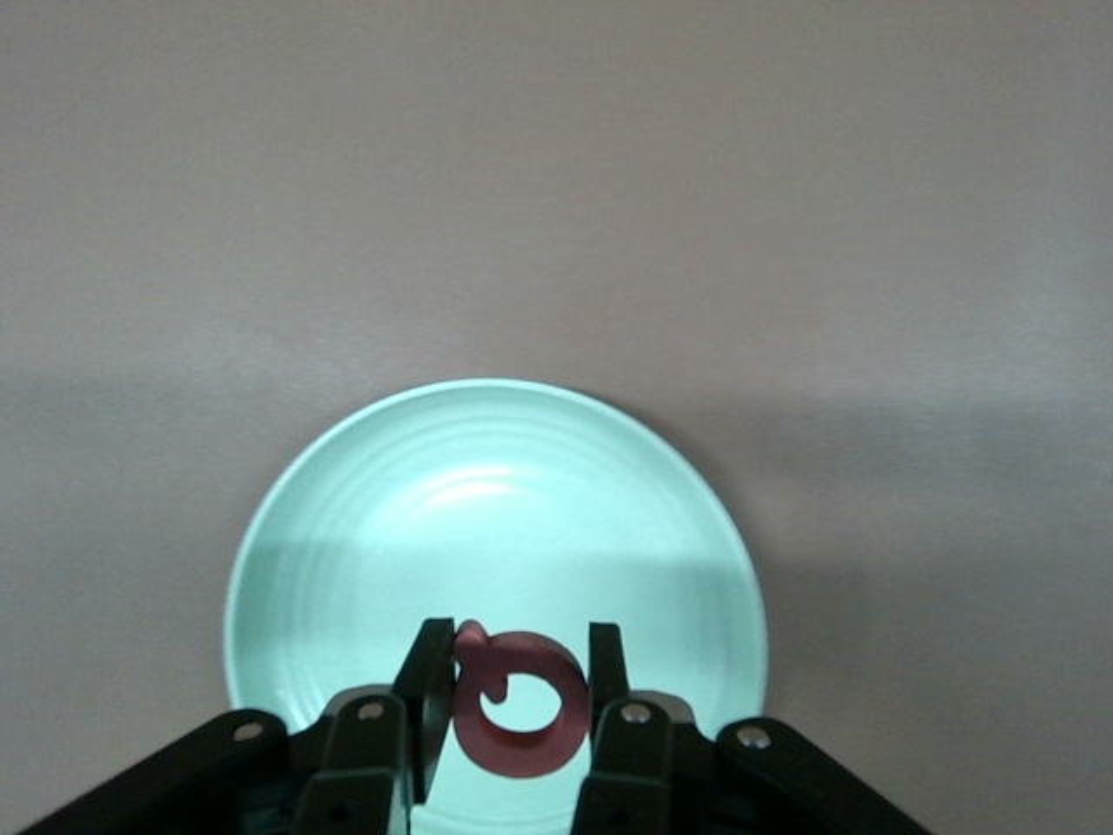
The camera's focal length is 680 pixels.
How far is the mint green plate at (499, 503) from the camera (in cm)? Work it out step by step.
Actual span ≈ 18.7 cm
Edge pixels: (239, 555), (748, 557)
Span in the image = √((748 - 239)² + (557 - 555)²) = 509 px
Distance = focal length · actual span / span in the image = 680 · 18.7 / 509 = 25.0 cm
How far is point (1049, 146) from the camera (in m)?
0.258
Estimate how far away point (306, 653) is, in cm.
26.5
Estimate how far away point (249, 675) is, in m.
0.254
